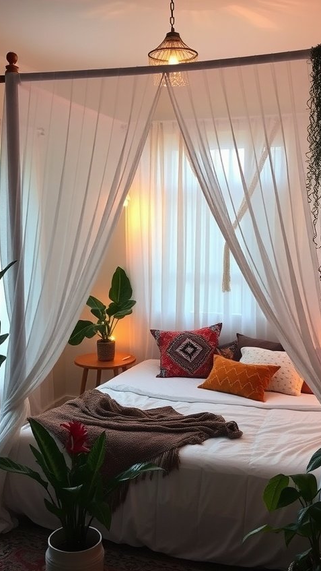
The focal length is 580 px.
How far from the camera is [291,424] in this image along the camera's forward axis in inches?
128

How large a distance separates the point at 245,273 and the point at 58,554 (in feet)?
4.80

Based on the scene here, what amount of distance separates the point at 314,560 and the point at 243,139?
6.13 feet

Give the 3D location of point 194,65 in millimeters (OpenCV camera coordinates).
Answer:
(162, -1041, 2696)

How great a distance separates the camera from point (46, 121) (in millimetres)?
3022

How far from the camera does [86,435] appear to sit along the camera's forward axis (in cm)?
259

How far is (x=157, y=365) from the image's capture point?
15.0ft

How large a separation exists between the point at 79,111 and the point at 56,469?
173cm

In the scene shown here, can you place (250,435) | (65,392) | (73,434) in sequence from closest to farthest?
(73,434), (250,435), (65,392)

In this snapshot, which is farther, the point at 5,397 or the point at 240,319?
the point at 240,319

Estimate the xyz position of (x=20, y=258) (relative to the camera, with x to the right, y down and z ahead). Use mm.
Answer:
(-743, -144, 3075)

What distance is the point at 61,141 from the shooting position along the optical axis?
299cm

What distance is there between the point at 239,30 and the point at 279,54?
3.75 feet

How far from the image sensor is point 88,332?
4.55 m

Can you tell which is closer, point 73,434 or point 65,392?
point 73,434

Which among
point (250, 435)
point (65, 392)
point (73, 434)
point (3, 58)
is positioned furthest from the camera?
point (65, 392)

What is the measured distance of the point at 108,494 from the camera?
2.76 m

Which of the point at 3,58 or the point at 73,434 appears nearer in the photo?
the point at 73,434

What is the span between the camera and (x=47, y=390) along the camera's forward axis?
4694 millimetres

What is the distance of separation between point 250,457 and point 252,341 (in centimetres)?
164

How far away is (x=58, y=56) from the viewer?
4.08 meters

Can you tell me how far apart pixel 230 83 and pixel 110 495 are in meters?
2.08

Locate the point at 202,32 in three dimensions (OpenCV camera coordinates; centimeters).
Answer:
(26, -160, 360)
